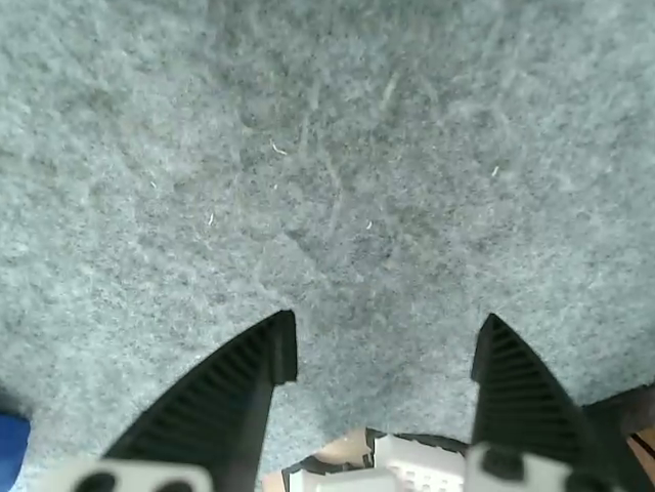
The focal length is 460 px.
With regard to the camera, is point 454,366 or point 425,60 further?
point 454,366

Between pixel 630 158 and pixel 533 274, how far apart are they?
5.5 cm

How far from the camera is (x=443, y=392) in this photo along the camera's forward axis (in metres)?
0.230

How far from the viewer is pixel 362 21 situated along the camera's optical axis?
13.2 cm

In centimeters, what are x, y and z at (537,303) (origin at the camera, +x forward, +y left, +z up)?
(20.0, -9.1, -2.4)

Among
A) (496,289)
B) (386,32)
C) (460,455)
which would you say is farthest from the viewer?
(460,455)

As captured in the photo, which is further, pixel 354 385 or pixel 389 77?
pixel 354 385

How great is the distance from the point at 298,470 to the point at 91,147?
20.2 cm

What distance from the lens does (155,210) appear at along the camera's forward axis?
0.535 ft

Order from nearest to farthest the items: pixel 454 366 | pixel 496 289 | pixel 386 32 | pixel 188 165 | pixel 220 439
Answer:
pixel 220 439
pixel 386 32
pixel 188 165
pixel 496 289
pixel 454 366

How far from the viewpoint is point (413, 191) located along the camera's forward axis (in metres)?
0.165

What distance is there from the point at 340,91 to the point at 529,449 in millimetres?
109

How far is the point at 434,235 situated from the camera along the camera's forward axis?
17.6 cm

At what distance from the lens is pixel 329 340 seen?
0.205 m

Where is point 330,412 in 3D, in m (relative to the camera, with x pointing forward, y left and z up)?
(0.234, -0.002, -0.084)

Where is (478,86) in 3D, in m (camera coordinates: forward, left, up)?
(0.145, -0.048, 0.050)

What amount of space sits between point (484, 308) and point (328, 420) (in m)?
0.100

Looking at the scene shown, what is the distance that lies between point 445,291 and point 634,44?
105 millimetres

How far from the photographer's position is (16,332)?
193 millimetres

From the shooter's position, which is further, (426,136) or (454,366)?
(454,366)

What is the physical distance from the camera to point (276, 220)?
16.8cm

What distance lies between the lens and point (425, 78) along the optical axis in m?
0.142

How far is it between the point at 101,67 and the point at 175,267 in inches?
2.90
